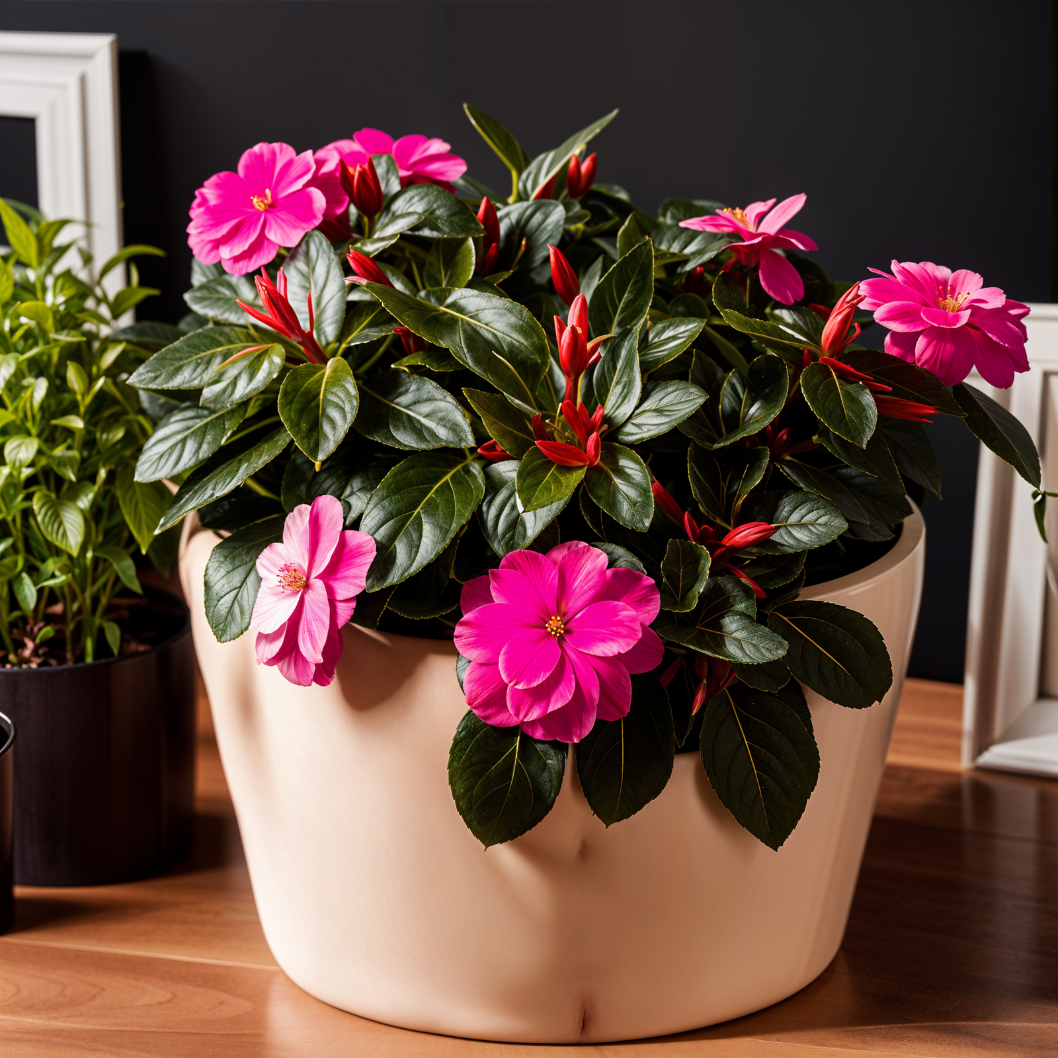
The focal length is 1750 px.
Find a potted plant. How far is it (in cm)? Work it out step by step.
Pixel: (549, 576)
Edge pixels: (492, 119), (606, 1033)
Size in pixels = sqrt((606 - 492)**2 + (1033 - 119)**2) = 921 px
Actual size ~ 31.8 cm
Depth = focal length * actual size / size in pixels = 1750 * 31.8 / 921 = 60.4 cm
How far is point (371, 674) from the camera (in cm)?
59.1
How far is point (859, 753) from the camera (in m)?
0.63
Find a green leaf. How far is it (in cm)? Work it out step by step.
Pixel: (479, 336)
Edge pixels: (368, 283), (544, 367)
Size in pixels = sqrt((544 - 368)**2 + (367 - 283)**2) = 195 px
Actual size ~ 6.6 cm
Depth = focal length * actual size / size in pixels = 1750 * 6.6 / 195 = 59.2 cm
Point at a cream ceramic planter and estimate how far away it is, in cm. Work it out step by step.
Pixel: (546, 887)
Edge pixels: (239, 823), (853, 876)
Size in pixels = sqrt((853 - 239)**2 + (876 - 823)**2) = 616 px
Actual size ~ 21.7 cm
Depth = focal length * actual size / size in pixels = 1750 * 21.7 / 616 = 61.6 cm
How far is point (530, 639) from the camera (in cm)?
55.6
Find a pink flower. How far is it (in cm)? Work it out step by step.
Pixel: (557, 640)
Edge pixels: (463, 689), (656, 587)
Size in pixels = sqrt((656 - 463)**2 + (689 - 587)**2) = 218 px
Actual size ~ 6.9 cm
Depth = focal length * actual size / size in pixels = 1750 * 6.9 / 218 = 55.4 cm
